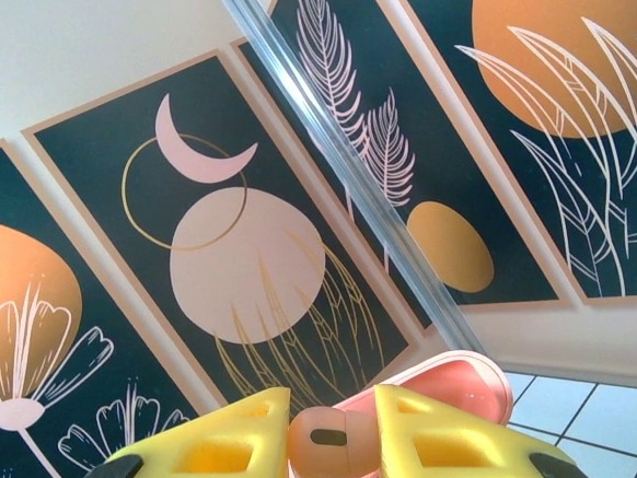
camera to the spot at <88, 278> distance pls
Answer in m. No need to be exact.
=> It's roughly 0.61 m from the lens.
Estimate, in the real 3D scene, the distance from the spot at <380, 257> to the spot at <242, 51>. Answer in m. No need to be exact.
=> approx 0.44 m
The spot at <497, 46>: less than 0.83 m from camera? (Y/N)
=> Y
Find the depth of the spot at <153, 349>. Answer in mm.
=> The spot at <153, 349> sits about 624 mm away.
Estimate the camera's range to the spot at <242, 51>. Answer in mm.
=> Close to 758 mm.
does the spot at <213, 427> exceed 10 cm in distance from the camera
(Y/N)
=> N
